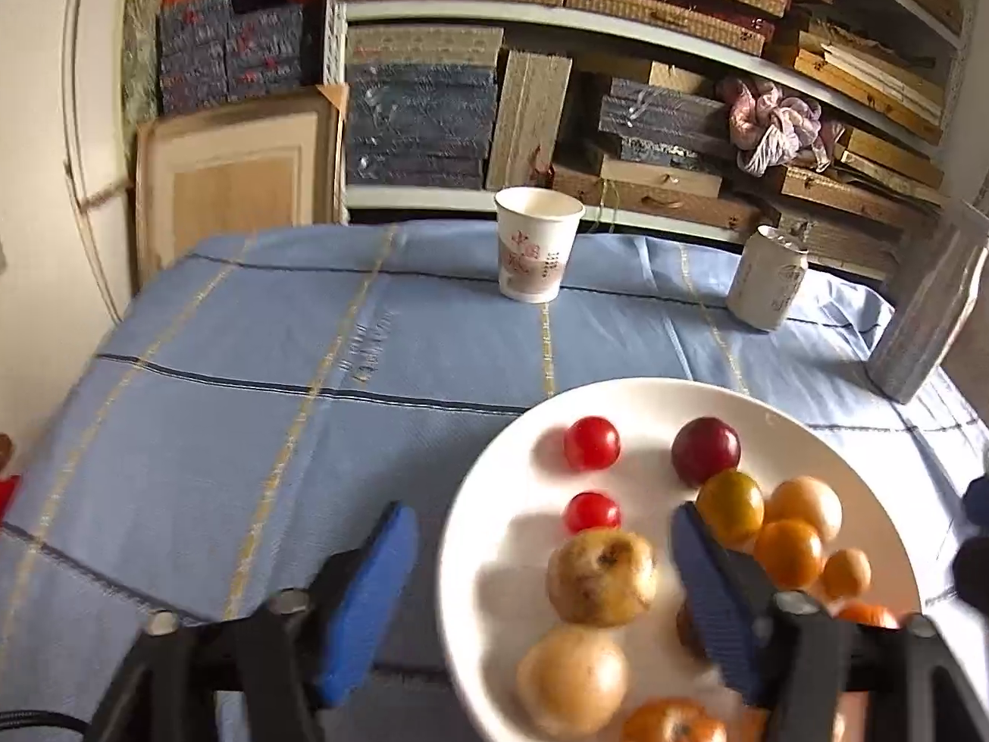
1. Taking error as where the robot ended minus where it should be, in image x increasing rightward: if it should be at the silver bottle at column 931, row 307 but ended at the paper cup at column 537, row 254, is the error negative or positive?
negative
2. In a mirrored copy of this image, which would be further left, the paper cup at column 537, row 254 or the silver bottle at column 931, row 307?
the silver bottle
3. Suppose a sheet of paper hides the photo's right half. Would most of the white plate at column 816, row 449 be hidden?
yes
